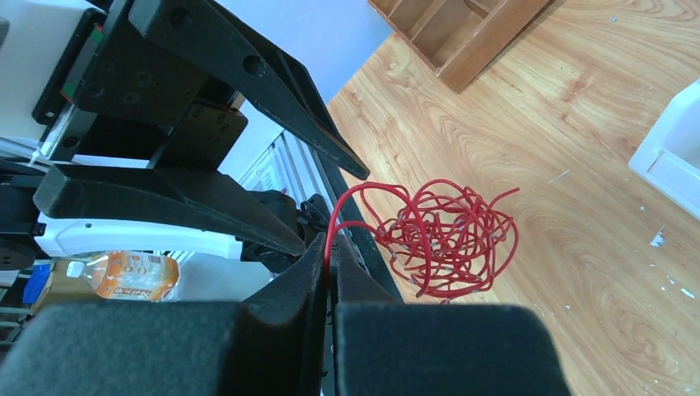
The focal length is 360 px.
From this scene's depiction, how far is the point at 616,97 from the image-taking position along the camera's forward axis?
0.336 meters

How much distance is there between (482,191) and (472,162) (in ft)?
0.135

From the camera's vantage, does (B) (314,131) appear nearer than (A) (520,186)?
Yes

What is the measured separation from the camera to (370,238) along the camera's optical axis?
0.495m

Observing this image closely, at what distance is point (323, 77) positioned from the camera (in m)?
0.675

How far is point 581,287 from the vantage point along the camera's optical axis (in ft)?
0.997

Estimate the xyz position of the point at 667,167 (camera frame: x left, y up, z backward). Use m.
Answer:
(-0.237, 0.021, -0.260)

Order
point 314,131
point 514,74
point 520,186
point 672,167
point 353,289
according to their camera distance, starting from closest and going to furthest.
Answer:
point 353,289 → point 314,131 → point 672,167 → point 520,186 → point 514,74

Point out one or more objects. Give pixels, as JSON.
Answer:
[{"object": "ball", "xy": [450, 235]}]

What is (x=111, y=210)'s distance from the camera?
0.152 metres

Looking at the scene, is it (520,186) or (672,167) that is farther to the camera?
(520,186)

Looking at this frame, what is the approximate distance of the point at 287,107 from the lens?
160mm

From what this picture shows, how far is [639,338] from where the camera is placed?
0.882ft

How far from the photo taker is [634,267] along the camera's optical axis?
285 millimetres

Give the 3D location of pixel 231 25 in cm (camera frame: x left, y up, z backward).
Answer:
(4.3, 6.4, -13.3)

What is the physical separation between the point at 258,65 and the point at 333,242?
8.1cm

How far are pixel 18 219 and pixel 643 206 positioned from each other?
1.853 ft

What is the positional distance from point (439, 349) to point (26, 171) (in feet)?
1.543
